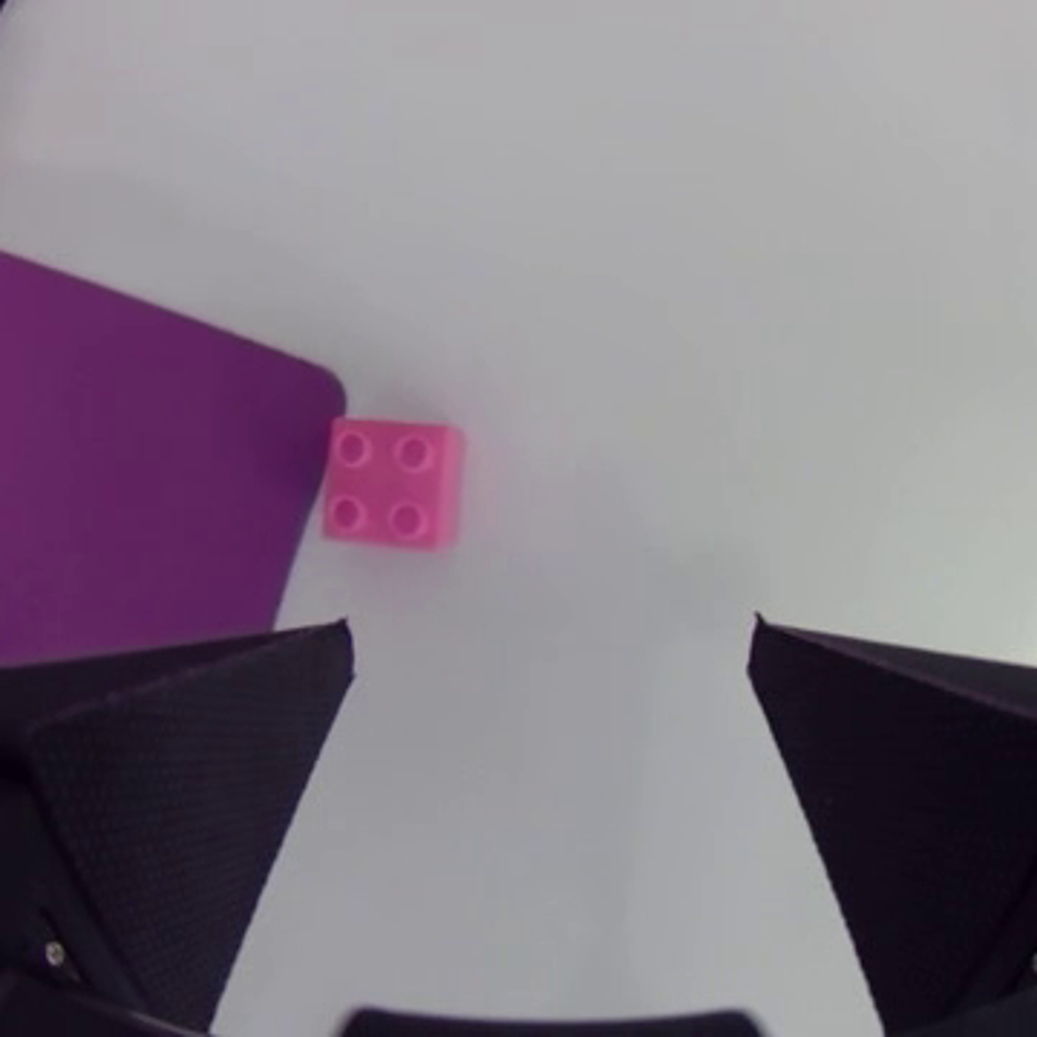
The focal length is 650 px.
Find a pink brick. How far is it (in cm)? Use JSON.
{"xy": [393, 462], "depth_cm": 15.7}
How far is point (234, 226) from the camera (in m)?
0.19
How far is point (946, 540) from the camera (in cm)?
16.5
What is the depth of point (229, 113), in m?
0.19
